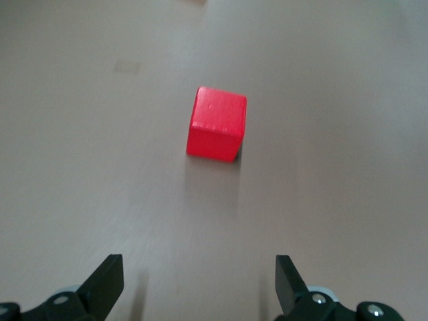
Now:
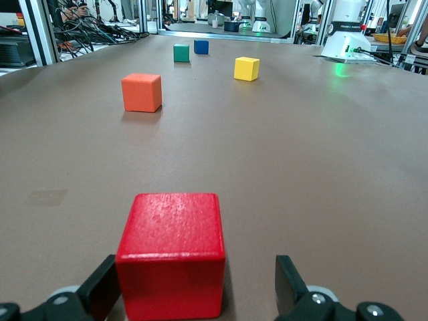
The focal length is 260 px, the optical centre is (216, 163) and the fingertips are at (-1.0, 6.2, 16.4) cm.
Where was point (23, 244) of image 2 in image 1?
[120, 102]
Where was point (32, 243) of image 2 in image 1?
[125, 103]
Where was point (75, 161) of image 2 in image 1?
[141, 37]
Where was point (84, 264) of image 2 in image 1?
[160, 125]
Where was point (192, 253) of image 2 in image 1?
[227, 130]
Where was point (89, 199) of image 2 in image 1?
[156, 75]
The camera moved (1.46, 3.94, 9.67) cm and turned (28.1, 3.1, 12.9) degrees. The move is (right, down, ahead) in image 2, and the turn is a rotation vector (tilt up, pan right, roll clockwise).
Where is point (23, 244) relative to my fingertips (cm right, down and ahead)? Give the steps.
Match in image 1: (120, 102)
Lens distortion: small
With the camera's turn undone = (120, 102) rotated by (-28.1, -3.1, -12.9) degrees = (104, 258)
Parallax in x = 104 - 23 = 81 px
Pixels from centre = 104 - 216 = -112 px
Depth = (focal length × move right - pixels from centre × move ahead) / parallax = (260 × 1.46 - (-112) × 9.67) / 81 = (379.6 - (-1083.04)) / 81 = 1462.64 / 81 = 18.1 cm
Right of the camera ≈ -13.6 cm
Down from the camera ≈ 5.7 cm
From the fingertips = (right, down, depth) - fingertips = (-13.6, 5.7, 18.1) - (-1.0, 6.2, 16.4) = (-12.6, -0.5, 1.7) cm
Between the fingers? no
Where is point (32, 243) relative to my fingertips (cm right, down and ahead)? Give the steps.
Match in image 1: (125, 103)
Lens distortion: small
With the camera's turn undone = (125, 103) rotated by (-28.1, -3.1, -12.9) degrees = (109, 257)
Parallax in x = 109 - 32 = 77 px
Pixels from centre = 109 - 216 = -107 px
Depth = (focal length × move right - pixels from centre × move ahead) / parallax = (260 × 1.46 - (-107) × 9.67) / 77 = (379.6 - (-1034.69)) / 77 = 1414.29 / 77 = 18.4 cm
Right of the camera ≈ -13.2 cm
Down from the camera ≈ 5.7 cm
From the fingertips = (right, down, depth) - fingertips = (-13.2, 5.7, 18.4) - (-1.0, 6.2, 16.4) = (-12.2, -0.5, 2.0) cm
Between the fingers? no
